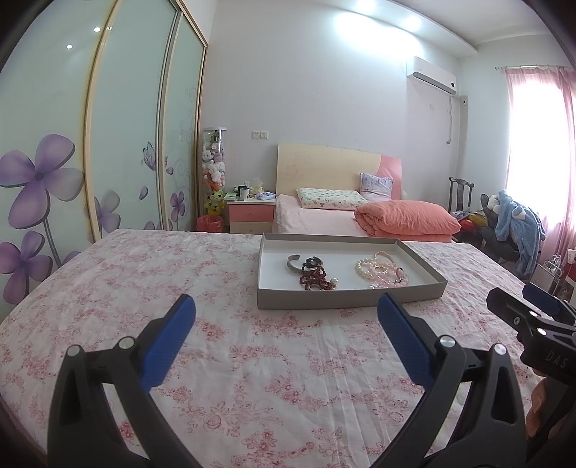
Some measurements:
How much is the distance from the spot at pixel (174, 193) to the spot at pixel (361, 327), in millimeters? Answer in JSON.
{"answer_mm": 1836}

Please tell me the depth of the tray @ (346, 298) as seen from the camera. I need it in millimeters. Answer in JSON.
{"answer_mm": 293}

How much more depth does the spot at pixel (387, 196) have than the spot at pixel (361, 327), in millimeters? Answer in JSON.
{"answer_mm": 1996}

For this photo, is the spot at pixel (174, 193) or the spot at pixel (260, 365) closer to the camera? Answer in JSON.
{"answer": "spot at pixel (260, 365)"}

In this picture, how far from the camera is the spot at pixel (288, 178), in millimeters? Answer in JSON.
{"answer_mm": 2264}

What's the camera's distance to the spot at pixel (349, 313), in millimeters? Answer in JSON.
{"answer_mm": 292}

